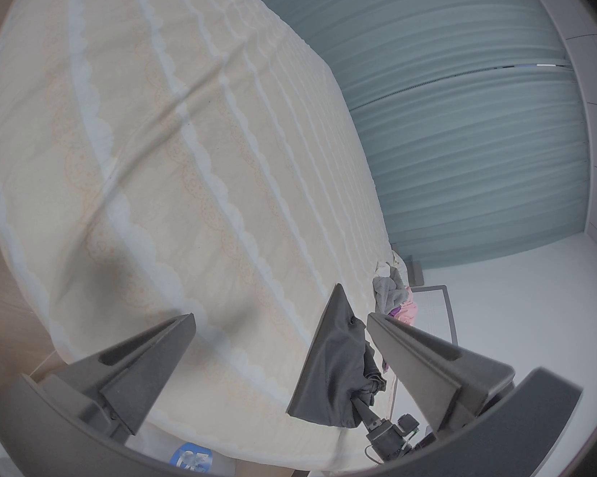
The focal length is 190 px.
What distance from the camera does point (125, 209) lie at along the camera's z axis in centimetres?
8.0

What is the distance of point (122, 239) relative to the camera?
0.255 feet

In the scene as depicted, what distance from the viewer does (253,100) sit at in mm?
200

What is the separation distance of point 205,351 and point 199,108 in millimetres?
199

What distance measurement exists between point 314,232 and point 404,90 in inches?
61.90

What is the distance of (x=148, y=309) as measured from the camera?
0.282 feet

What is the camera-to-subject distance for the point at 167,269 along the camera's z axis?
0.328ft

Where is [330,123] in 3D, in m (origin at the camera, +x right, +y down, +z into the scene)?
(0.102, -0.346, 0.507)

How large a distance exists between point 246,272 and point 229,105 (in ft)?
0.568

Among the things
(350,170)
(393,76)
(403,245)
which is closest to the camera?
(350,170)

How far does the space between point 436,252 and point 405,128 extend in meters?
1.209

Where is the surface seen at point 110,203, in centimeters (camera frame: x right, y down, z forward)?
(-10.3, -1.8, 7.2)

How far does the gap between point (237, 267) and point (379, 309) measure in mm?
598

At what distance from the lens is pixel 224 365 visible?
0.122 metres

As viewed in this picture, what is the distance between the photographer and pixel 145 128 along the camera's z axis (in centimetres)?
9.0

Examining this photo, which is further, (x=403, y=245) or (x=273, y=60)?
(x=403, y=245)

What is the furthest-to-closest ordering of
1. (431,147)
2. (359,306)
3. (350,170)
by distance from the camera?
1. (431,147)
2. (350,170)
3. (359,306)

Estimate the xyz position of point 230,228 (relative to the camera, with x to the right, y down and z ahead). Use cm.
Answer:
(-5.7, -0.8, 15.0)

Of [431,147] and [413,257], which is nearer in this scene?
[431,147]

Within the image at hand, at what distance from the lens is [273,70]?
10.23 inches

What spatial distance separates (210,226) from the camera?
0.133 meters

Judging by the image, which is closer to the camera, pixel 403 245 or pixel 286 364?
pixel 286 364
